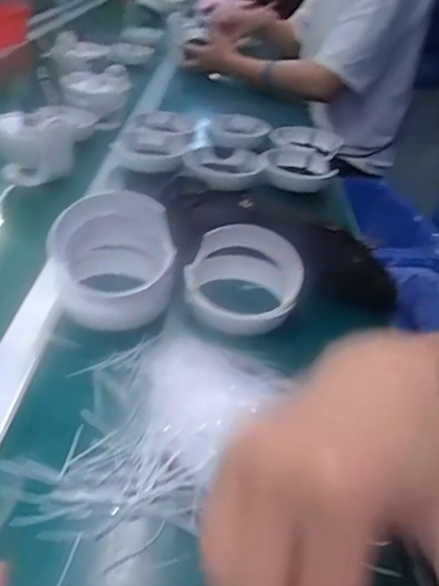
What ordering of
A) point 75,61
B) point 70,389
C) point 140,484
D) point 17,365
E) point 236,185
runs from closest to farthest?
point 140,484 < point 70,389 < point 17,365 < point 236,185 < point 75,61

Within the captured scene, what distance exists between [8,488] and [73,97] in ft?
2.629

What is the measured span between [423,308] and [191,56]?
0.939 metres

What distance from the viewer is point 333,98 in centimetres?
132.6

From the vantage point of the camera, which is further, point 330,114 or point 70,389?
point 330,114

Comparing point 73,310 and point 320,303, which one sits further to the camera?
point 320,303

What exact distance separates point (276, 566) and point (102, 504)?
23.8 centimetres

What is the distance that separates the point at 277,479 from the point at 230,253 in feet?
1.530

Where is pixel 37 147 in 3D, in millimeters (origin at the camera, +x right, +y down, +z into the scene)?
(-253, -202, 741)

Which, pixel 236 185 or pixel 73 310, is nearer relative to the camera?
pixel 73 310

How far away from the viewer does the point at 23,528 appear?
1.126 feet

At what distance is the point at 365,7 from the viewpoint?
1.233 meters

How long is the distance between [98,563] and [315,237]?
16.41 inches

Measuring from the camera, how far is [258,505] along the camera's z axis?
6.40 inches

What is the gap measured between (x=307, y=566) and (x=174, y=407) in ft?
0.952

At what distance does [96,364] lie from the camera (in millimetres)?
487

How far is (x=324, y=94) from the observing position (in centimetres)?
133.6

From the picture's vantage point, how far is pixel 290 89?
1409 mm

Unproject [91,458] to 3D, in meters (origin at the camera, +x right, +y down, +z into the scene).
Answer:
(-0.096, 0.124, 0.396)

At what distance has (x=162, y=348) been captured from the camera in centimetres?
49.7

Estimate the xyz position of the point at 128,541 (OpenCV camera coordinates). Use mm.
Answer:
(-60, 163, 346)

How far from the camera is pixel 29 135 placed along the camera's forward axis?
72.5 cm

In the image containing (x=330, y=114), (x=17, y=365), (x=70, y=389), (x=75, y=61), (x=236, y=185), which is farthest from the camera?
(x=330, y=114)
